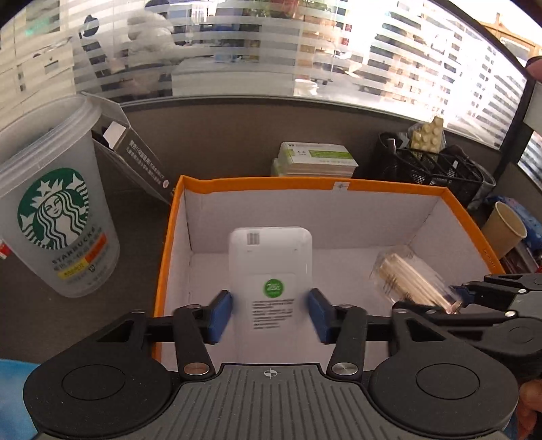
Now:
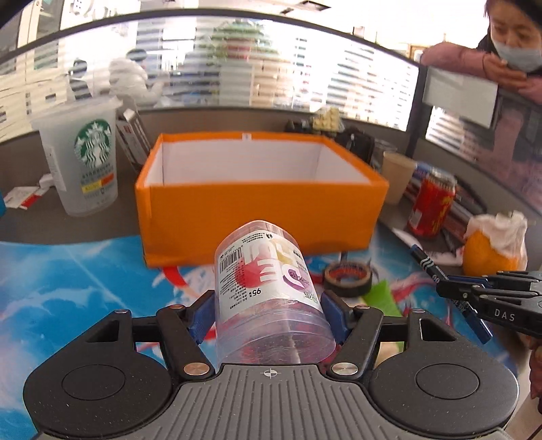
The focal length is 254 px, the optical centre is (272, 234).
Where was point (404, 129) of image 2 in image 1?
[497, 147]
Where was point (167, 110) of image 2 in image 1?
[193, 103]
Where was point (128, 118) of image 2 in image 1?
[113, 146]
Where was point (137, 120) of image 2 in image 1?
[132, 143]
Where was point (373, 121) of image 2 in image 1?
[472, 136]
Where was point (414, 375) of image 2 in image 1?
on the gripper
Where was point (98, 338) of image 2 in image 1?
on the gripper
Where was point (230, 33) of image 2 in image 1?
out of view
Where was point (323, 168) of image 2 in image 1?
[431, 231]
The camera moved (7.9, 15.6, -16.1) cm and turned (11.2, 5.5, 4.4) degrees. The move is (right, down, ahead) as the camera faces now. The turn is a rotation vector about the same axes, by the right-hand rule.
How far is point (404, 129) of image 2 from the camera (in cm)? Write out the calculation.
In image 1: (497, 147)
Lens distortion: too large to triangulate
Depth by eye ≈ 62.8 cm
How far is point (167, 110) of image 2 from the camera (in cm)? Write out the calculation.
In image 1: (193, 103)
Lens distortion: too large to triangulate
Depth by eye ≈ 43.9 cm
